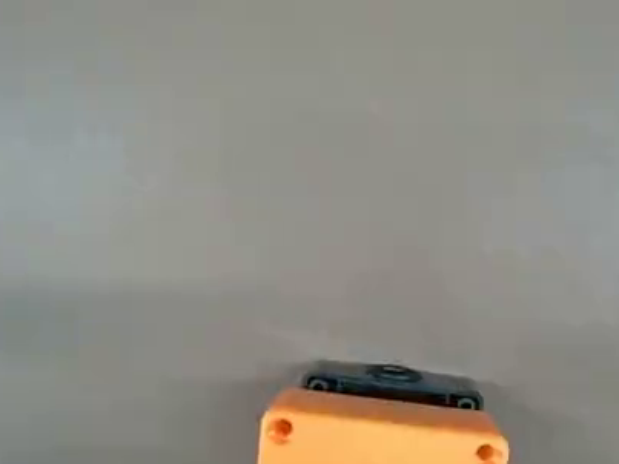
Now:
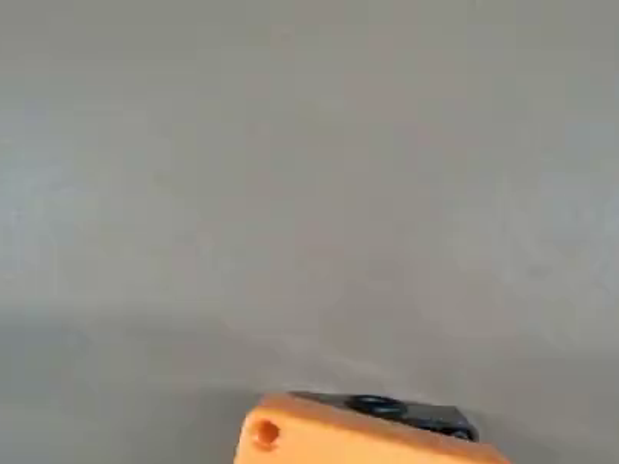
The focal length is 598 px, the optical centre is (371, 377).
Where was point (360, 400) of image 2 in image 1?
[379, 369]
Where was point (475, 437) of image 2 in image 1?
[480, 404]
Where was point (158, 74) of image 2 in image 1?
[204, 68]
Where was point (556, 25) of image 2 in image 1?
[570, 25]
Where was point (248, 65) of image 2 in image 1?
[285, 60]
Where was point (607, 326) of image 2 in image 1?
[608, 306]
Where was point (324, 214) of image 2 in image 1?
[351, 198]
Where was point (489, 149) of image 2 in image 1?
[504, 141]
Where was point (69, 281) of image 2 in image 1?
[122, 256]
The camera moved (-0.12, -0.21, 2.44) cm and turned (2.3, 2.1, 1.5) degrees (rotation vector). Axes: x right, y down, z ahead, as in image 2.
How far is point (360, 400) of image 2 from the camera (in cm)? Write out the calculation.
Same point in image 1: (379, 369)
Lens distortion: small
Without the rotation = (379, 369) rotated by (-2.3, -2.1, -1.5) degrees = (357, 393)
Disparity in y = 393 - 400 = -7 px, too small to triangulate
Depth by eye ~ 22.4 cm
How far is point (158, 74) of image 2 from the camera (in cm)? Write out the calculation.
Same point in image 1: (204, 68)
Lens distortion: small
Without the rotation = (204, 68) rotated by (-2.3, -2.1, -1.5) degrees = (176, 99)
Disparity in y = 99 - 74 = 25 px
Pixels from centre = 99 - 377 = -278 px
Depth = (focal length * move down - pixels from centre * move ahead) / disparity = (598 * (-0.21) - (-278) * 2.44) / 25 = (-125.58 - (-678.32)) / 25 = 552.74 / 25 = 22.1 cm
